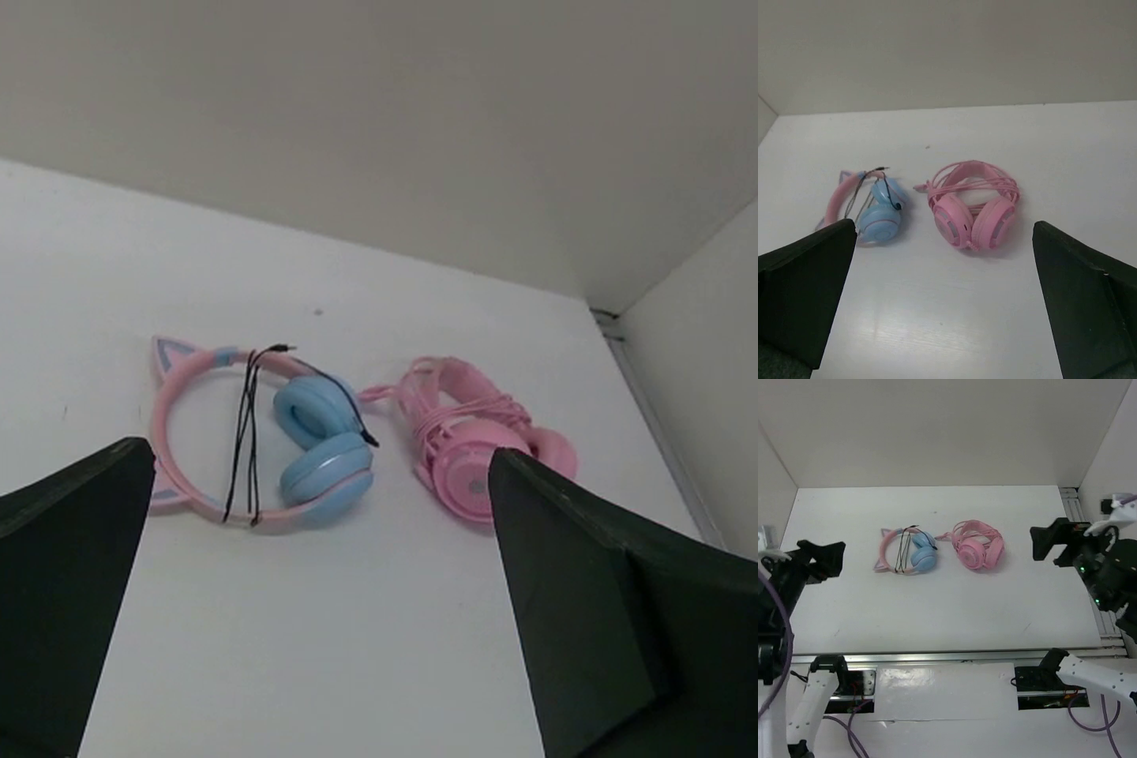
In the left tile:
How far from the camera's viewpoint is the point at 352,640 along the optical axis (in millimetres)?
531

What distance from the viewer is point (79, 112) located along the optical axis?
0.633 meters

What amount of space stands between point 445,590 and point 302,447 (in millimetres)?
199

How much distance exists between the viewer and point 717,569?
0.249 ft

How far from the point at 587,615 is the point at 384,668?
48.9 centimetres

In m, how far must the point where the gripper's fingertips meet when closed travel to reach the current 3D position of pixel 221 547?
0.413

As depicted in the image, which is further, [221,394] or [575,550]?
[221,394]

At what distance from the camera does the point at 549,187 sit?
0.849 m

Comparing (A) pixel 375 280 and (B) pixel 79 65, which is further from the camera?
(A) pixel 375 280

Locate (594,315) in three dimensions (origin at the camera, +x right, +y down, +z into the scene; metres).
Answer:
(0.372, -0.111, 1.098)

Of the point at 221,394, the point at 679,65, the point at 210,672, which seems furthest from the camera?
the point at 679,65

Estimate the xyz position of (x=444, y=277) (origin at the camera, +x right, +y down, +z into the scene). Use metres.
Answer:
(0.095, -0.149, 0.920)

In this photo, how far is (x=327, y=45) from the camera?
0.628 meters

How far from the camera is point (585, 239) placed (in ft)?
3.112

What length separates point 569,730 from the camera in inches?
3.95

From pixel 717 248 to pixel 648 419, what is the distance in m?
0.288

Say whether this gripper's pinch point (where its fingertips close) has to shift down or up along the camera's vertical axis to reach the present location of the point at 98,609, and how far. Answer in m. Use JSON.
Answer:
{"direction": "down", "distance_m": 0.027}

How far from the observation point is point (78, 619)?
107 millimetres

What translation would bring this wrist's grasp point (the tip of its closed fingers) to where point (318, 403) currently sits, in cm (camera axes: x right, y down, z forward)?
(-4.2, 0.5, 42.7)

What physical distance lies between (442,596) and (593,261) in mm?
624

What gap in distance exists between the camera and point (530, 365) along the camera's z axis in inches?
35.12

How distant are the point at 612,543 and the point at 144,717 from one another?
1.464 feet

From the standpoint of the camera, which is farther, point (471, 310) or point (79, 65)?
point (471, 310)

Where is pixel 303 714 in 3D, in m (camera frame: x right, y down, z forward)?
(-0.059, 0.262, 0.476)

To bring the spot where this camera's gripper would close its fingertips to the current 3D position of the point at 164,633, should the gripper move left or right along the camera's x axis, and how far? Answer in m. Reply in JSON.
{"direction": "left", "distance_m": 0.149}

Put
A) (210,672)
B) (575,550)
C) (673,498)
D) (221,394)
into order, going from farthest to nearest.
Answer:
(673,498), (221,394), (210,672), (575,550)

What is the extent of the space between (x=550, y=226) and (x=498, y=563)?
0.500m
